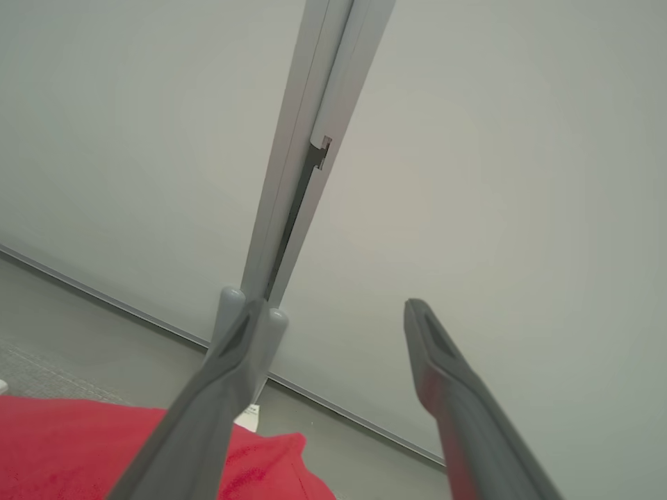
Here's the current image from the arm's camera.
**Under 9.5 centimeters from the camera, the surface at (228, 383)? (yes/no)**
Yes.

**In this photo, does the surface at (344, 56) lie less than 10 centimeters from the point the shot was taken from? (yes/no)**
No.

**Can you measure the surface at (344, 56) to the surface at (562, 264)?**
28.6 centimeters.

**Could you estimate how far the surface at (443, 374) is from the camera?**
7.5 centimeters.

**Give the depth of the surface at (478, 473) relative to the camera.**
5.6 centimeters.

